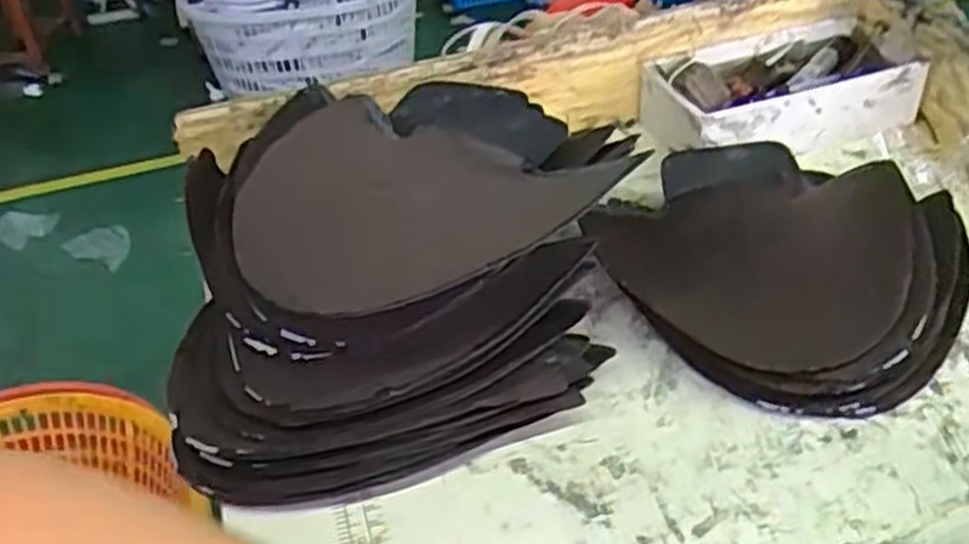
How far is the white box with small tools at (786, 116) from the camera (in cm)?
66.4
